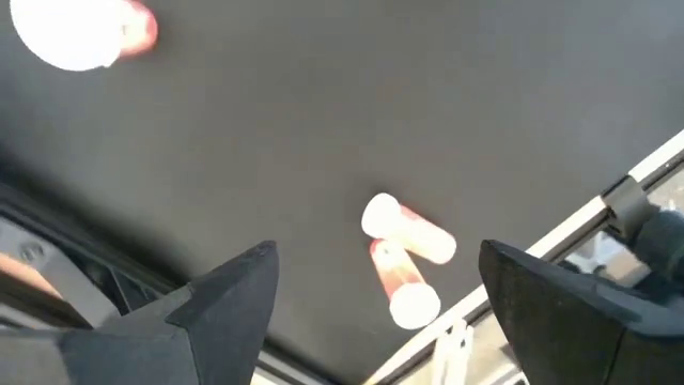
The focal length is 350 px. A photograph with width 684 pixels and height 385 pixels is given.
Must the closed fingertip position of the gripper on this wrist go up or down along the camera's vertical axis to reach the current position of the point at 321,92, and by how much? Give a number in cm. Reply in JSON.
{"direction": "up", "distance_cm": 7.6}

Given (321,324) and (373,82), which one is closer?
(373,82)

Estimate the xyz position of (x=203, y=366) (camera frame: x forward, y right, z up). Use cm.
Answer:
(6.4, -2.6, -3.2)

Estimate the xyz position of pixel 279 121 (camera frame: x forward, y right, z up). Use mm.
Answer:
(193, -36, 42)

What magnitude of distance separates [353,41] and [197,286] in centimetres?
15.3

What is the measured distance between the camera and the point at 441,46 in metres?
0.19

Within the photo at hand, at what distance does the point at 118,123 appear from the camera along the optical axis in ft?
0.58

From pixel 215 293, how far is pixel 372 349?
250 millimetres

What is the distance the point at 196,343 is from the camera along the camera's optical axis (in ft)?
0.20

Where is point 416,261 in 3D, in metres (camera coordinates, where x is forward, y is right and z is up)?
(0.257, 0.053, -0.049)

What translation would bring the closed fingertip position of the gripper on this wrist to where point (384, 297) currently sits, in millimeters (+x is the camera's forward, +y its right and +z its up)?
(157, 20, -60)

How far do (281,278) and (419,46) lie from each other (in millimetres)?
171

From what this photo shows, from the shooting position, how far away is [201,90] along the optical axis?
0.18 metres

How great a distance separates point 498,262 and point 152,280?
0.19 m

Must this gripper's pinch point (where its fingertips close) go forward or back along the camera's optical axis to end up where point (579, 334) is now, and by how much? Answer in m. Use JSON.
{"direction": "back", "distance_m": 0.045}

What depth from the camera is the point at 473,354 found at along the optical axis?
1.056 feet

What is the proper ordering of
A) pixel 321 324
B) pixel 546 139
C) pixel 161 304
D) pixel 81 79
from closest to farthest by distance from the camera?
pixel 161 304 < pixel 81 79 < pixel 546 139 < pixel 321 324

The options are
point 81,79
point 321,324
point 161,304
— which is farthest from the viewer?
point 321,324

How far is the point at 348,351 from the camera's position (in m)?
0.28

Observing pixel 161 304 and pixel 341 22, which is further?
pixel 341 22

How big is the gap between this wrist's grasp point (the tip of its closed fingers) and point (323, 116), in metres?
0.11

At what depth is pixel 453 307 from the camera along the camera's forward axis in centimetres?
28.8

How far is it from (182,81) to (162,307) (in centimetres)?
14.4

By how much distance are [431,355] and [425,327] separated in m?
0.03

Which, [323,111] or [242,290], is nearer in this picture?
[242,290]

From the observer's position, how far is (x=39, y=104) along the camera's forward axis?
166mm

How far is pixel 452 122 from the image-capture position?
8.44 inches
